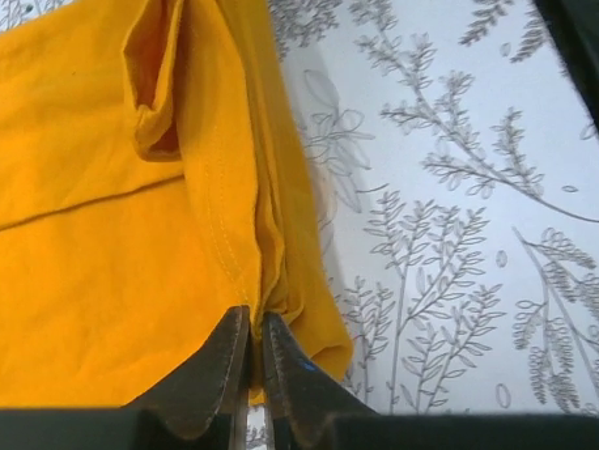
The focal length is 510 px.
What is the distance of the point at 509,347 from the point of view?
17.9cm

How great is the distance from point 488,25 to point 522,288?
10.1cm

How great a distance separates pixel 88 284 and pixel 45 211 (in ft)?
0.130

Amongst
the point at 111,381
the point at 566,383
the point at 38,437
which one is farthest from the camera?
the point at 111,381

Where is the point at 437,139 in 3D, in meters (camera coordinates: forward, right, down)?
(0.200, 0.052, -0.032)

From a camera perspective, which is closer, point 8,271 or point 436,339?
point 436,339

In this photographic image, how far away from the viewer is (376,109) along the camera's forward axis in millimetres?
207

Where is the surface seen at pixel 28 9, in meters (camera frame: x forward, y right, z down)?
(0.253, -0.136, -0.108)

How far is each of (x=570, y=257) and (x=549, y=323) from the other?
0.024 meters

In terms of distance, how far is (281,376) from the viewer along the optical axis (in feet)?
0.307

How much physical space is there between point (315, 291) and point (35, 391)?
0.421 ft

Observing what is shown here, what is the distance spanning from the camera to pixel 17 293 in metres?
0.214

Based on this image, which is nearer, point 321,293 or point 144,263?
point 321,293

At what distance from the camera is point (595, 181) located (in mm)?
186

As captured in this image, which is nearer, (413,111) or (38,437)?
(38,437)

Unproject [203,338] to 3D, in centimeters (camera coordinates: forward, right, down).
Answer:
(19.6, -3.8, 4.4)

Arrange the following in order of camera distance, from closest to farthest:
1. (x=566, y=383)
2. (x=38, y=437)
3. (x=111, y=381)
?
1. (x=38, y=437)
2. (x=566, y=383)
3. (x=111, y=381)

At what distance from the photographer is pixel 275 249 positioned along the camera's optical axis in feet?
0.495

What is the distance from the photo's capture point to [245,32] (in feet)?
0.586

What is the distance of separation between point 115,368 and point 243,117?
4.46 inches

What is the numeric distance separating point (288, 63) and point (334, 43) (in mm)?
20

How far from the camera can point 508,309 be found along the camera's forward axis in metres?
0.182

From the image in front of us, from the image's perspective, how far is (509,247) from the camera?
0.186 meters
